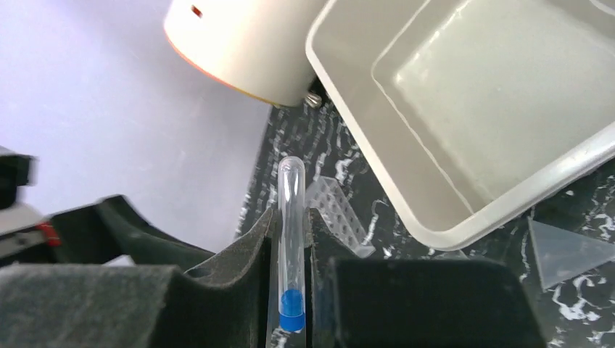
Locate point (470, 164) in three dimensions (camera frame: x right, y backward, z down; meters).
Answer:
(0.178, -0.342, -0.014)

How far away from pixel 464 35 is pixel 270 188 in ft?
1.345

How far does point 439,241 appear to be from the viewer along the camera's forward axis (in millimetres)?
214

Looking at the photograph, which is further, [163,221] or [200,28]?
[163,221]

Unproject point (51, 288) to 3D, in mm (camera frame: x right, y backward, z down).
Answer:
(-26, -32, 11)

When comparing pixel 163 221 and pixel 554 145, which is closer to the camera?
pixel 554 145

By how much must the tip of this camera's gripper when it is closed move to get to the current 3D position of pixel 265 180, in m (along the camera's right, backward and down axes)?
(-0.079, -0.487, -0.010)

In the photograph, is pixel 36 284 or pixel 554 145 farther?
pixel 554 145

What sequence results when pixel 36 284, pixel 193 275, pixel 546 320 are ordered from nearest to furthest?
pixel 36 284 → pixel 193 275 → pixel 546 320

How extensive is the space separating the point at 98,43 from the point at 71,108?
0.379 feet

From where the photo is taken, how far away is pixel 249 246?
0.307 feet

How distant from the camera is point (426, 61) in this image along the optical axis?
39.9 centimetres

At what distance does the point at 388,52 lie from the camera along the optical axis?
0.402m

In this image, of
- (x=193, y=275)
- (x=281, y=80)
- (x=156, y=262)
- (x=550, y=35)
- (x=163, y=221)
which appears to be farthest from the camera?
(x=163, y=221)

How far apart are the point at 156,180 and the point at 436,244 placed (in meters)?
0.576

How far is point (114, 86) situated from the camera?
21.25 inches

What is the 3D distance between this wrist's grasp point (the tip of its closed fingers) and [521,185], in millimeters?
141

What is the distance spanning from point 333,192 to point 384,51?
211 mm

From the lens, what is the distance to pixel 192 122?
64.0cm

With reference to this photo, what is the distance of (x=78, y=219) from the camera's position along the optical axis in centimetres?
24.2

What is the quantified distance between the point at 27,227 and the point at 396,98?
380 mm

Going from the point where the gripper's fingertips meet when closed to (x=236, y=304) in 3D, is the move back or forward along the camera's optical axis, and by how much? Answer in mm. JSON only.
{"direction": "back", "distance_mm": 95}

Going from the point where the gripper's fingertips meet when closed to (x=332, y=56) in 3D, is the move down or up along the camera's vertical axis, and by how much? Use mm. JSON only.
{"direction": "up", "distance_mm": 157}

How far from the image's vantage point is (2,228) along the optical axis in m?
0.206

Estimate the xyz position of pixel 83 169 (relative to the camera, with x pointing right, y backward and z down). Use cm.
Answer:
(-39.7, -55.1, -1.4)

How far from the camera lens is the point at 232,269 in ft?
0.247

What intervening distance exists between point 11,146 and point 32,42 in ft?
0.531
